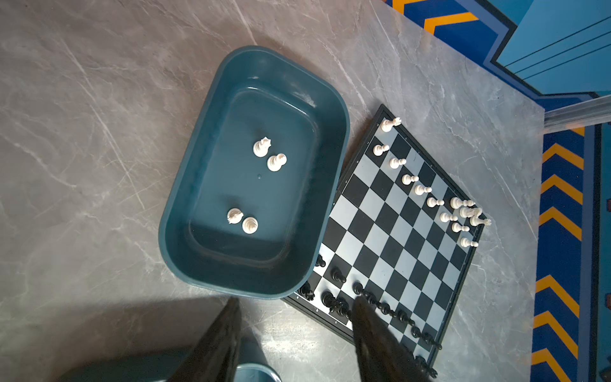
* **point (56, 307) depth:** 22 centimeters
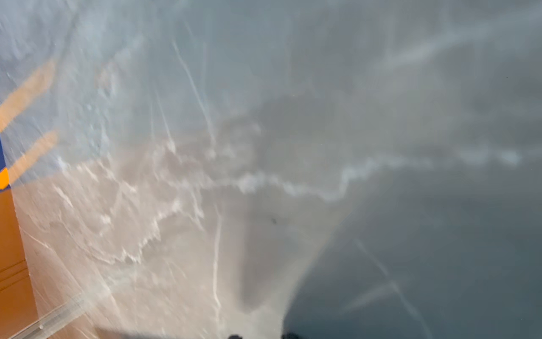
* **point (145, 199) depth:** 12 centimeters
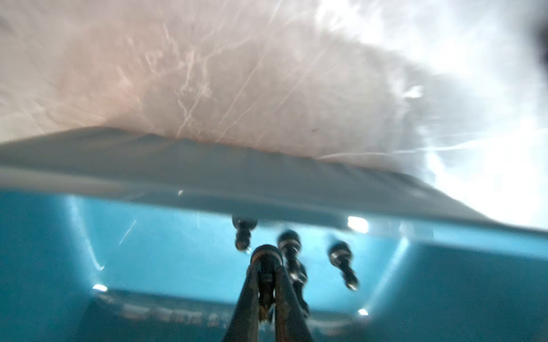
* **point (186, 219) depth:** 12 centimeters
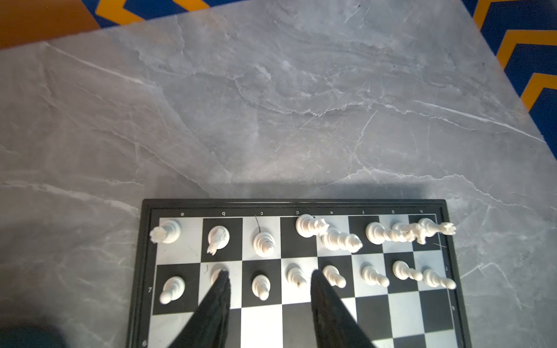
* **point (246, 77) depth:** 23 centimeters
